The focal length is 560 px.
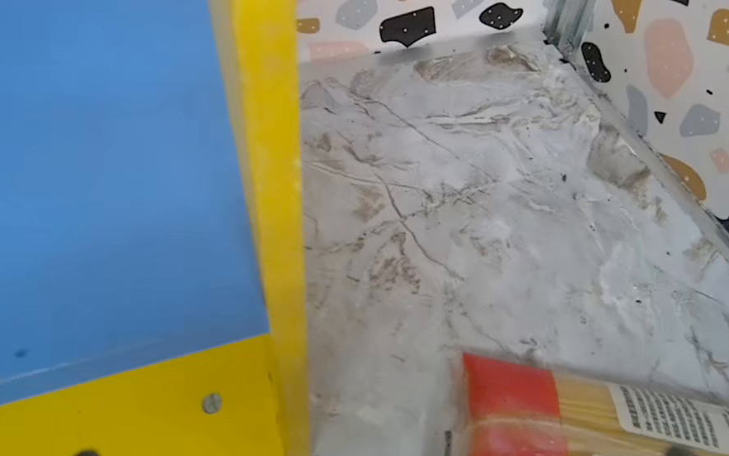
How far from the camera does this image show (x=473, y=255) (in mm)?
365

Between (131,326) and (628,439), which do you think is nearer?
(131,326)

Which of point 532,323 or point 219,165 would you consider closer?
point 219,165

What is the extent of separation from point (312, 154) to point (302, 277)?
0.836 ft

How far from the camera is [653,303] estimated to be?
13.88 inches

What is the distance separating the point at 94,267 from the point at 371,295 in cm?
18.9

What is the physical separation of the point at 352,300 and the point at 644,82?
1.131 feet

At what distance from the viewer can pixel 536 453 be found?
0.854 ft

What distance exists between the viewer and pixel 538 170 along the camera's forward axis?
1.352 feet

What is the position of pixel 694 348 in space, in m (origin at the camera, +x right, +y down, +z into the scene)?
(0.199, 0.066, 0.337)

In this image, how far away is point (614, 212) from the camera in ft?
1.29

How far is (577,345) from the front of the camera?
1.095ft

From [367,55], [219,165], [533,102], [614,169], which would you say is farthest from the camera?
[367,55]

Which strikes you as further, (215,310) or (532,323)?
(532,323)

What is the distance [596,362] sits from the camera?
1.076 feet

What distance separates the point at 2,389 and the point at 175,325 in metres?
0.05

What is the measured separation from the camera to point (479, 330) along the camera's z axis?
0.34 m

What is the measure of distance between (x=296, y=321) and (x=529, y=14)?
18.35 inches

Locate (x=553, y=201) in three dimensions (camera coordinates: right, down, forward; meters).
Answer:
(0.136, -0.019, 0.395)

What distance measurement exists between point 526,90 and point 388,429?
292 millimetres

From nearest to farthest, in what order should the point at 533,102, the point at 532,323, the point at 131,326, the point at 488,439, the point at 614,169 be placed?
the point at 131,326 → the point at 488,439 → the point at 532,323 → the point at 614,169 → the point at 533,102

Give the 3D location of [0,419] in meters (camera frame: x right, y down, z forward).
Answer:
(-0.175, 0.084, 0.286)

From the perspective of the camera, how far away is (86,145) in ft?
0.69
